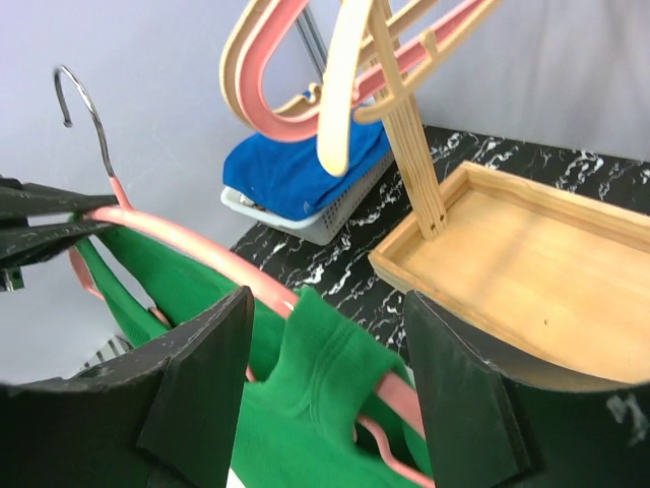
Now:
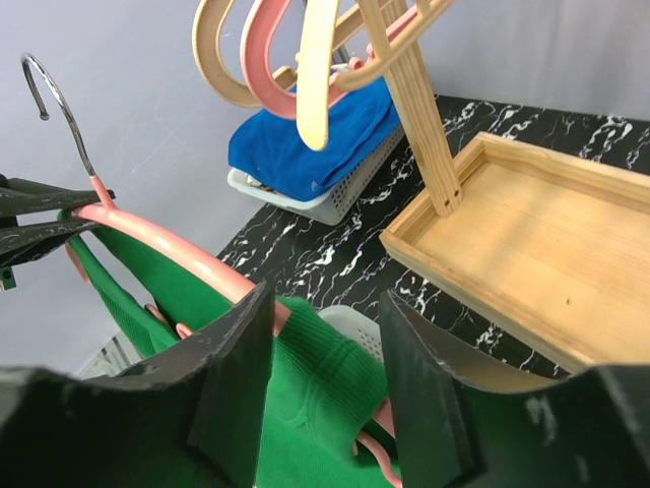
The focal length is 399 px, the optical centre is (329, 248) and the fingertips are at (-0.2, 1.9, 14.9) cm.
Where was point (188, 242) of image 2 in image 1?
[203, 237]
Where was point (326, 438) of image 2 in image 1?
[328, 421]
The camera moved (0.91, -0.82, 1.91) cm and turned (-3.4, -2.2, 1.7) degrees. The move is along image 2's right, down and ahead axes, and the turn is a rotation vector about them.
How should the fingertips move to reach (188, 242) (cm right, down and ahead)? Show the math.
Match in image 1: (203, 237)
Lens distortion: small
Without the rotation = (203, 237) rotated by (3.4, 2.2, -1.7) degrees = (219, 217)
Shift in x = 219 - 188 = 31 px
Pixels from centre = 219 - 329 = -110 px
Depth = (focal length × move right - pixels from centre × move ahead) / shift = (399 × 0.91 - (-110) × 1.91) / 31 = (363.09 - (-210.1)) / 31 = 573.19 / 31 = 18.5 cm
Right of the camera = (x - centre x) × depth / focal length = (188 - 329) × 18.5 / 399 = -6.5 cm
Down from the camera = (y - centre y) × depth / focal length = (242 - 248) × 18.5 / 399 = -0.3 cm
From the fingertips = (right, down, depth) - fingertips = (-6.5, -0.3, 18.5) - (-0.2, 1.9, 14.9) = (-6.3, -2.2, 3.6) cm
Between the fingers? no
